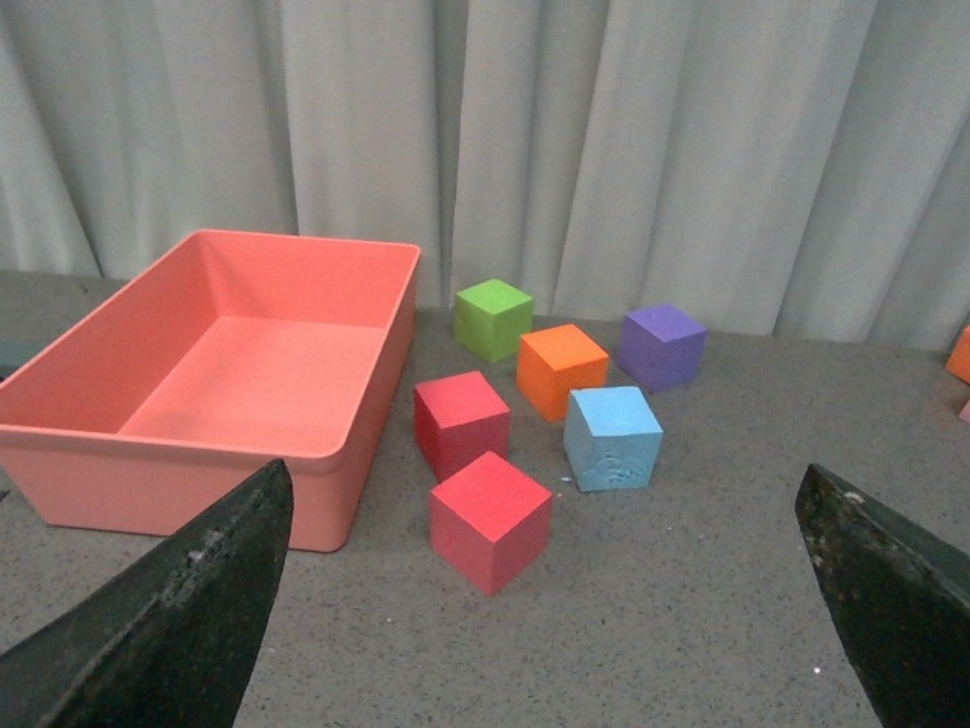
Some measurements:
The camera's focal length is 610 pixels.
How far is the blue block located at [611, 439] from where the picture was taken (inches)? Around 18.1 in
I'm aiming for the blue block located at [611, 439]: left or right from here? Right
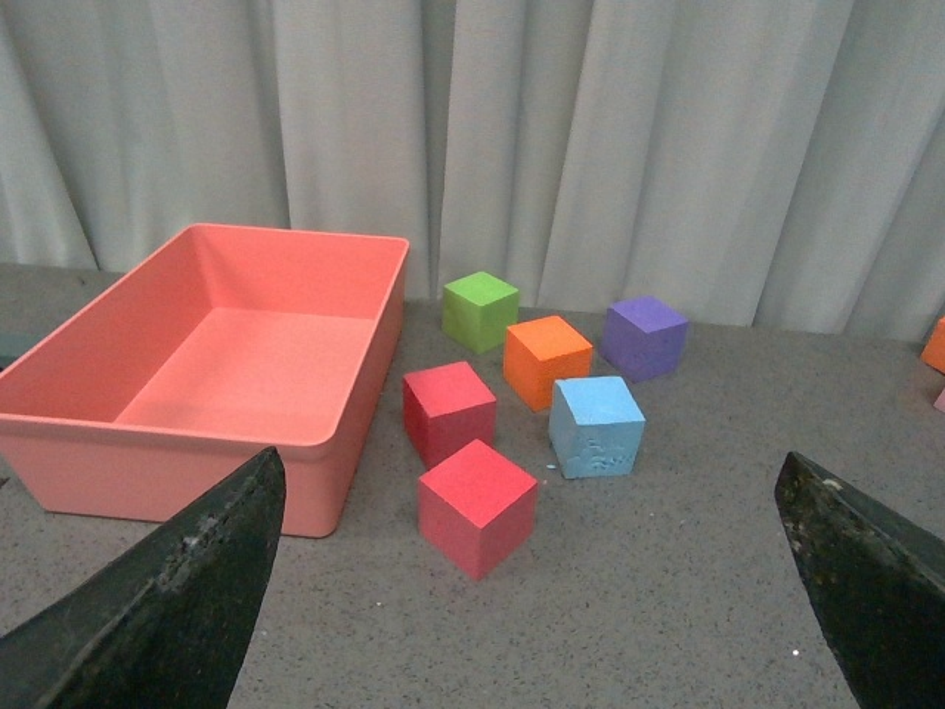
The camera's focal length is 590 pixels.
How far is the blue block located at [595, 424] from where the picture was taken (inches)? Around 18.0 in
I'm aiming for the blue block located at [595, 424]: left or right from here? Right
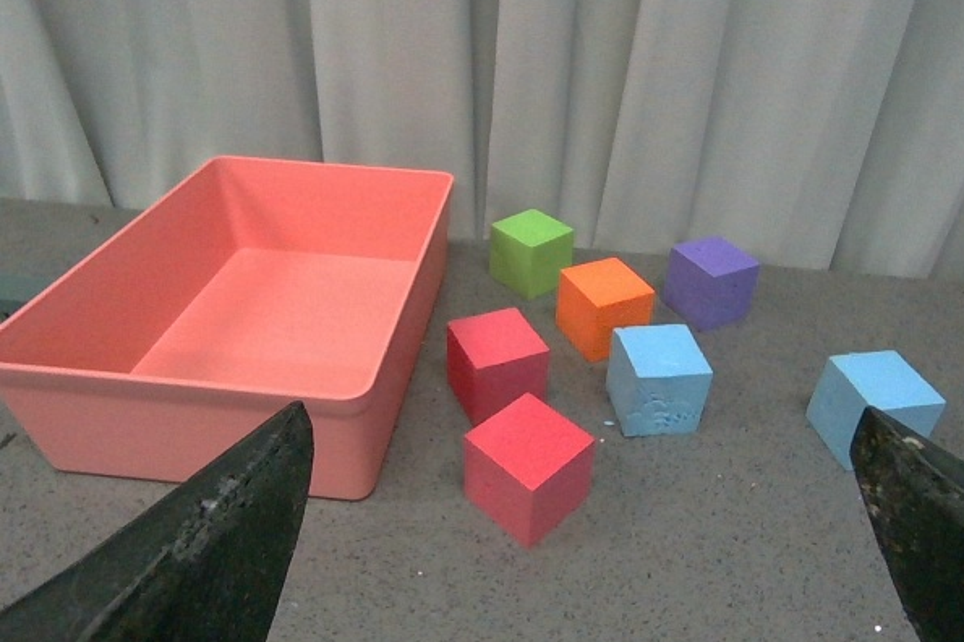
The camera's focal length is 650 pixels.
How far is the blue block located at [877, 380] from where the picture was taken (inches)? Around 18.3 in
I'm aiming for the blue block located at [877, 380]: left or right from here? Right
